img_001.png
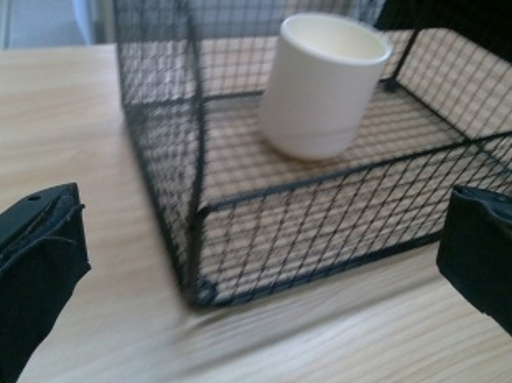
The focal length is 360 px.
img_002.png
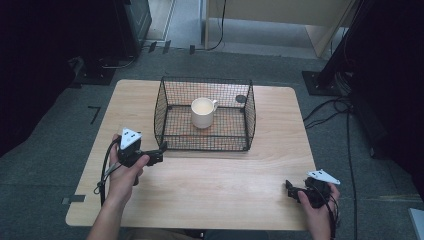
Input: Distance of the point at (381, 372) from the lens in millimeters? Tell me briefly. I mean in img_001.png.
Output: The camera is 205 mm from the point at (381, 372).
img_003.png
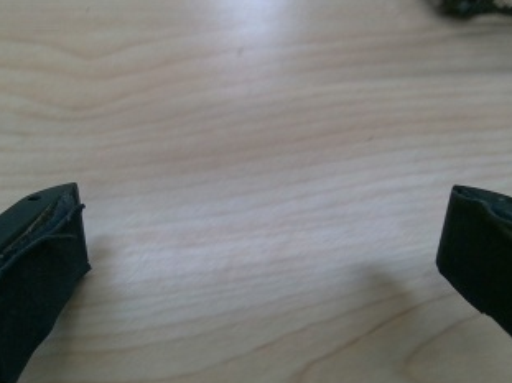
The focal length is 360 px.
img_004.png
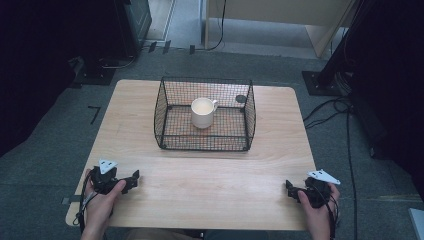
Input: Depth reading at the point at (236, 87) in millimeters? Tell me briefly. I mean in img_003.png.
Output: Around 135 mm.
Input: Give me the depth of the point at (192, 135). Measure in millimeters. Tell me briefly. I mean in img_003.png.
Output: Approximately 123 mm.
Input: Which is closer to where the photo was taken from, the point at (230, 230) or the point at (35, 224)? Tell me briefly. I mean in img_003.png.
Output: Pretty sure it's the point at (35, 224).
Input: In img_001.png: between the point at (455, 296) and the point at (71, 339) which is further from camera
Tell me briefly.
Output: The point at (455, 296) is the farther one.
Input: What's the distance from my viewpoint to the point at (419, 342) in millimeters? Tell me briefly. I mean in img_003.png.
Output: Roughly 102 mm from the viewpoint.
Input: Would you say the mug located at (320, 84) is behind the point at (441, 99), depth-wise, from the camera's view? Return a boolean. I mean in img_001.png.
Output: False
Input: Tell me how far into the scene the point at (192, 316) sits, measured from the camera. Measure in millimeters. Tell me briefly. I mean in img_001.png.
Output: Depth: 204 mm.
